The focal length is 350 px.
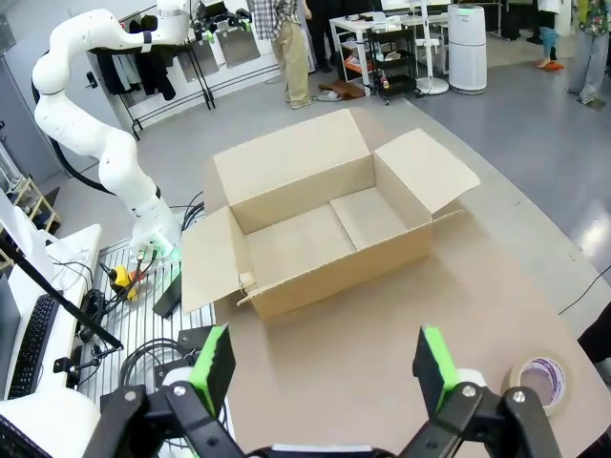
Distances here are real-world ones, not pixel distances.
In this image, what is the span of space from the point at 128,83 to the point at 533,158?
406.4 centimetres

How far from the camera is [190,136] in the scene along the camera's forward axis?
3.397 metres

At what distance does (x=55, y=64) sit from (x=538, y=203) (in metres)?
2.393

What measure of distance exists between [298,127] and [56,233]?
3284mm

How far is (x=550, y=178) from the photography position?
1.893 meters

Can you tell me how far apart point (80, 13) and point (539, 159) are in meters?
4.730

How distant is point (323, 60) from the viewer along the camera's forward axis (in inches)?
145.96

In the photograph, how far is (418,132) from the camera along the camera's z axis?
72.8 centimetres

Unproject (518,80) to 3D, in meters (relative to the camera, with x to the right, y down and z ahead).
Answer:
(2.310, -1.707, 2.915)

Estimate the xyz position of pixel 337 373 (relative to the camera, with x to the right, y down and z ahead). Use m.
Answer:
(0.051, 0.223, 0.528)

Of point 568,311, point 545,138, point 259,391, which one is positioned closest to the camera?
point 259,391

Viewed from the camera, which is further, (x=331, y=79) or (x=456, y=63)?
(x=331, y=79)

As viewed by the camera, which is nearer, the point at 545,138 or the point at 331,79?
the point at 545,138

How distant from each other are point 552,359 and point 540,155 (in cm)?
231.3

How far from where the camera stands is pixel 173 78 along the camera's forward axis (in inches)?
144.72

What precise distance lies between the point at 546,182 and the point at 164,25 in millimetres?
2312

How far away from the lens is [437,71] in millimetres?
3185

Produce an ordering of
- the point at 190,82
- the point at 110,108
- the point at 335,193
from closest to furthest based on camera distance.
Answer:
the point at 335,193, the point at 110,108, the point at 190,82

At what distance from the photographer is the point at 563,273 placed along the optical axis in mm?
1427

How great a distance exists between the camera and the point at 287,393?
0.522 metres

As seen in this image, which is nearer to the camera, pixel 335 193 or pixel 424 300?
pixel 424 300

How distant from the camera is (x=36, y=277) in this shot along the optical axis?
516mm

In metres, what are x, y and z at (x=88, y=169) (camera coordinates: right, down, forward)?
(-2.739, -0.859, 3.620)
